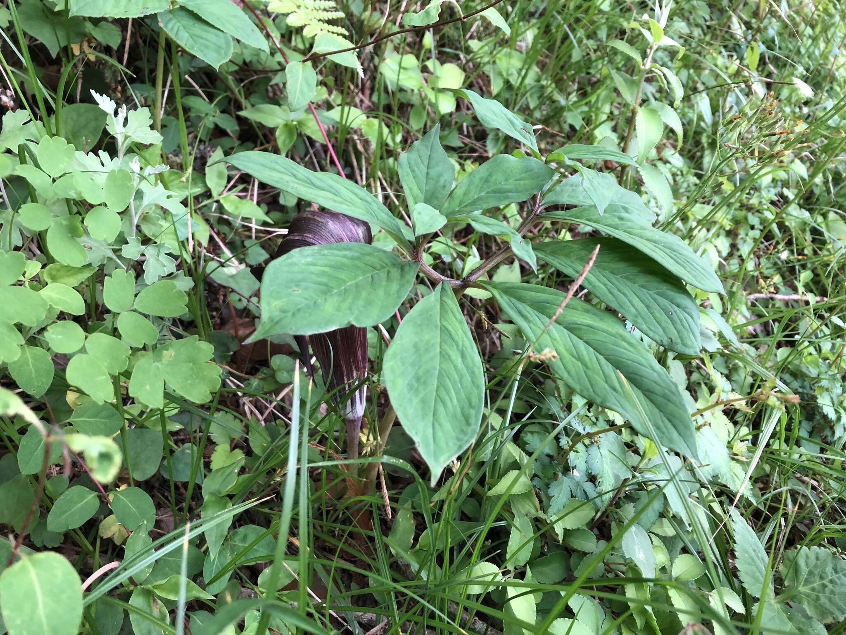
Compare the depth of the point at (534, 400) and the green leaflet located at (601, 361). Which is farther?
the point at (534, 400)

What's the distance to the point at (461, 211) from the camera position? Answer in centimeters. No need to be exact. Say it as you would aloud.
thirty-seven centimetres

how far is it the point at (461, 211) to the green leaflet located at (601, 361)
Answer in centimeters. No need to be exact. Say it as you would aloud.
eleven centimetres

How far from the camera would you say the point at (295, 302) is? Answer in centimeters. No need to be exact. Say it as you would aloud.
thirty-one centimetres

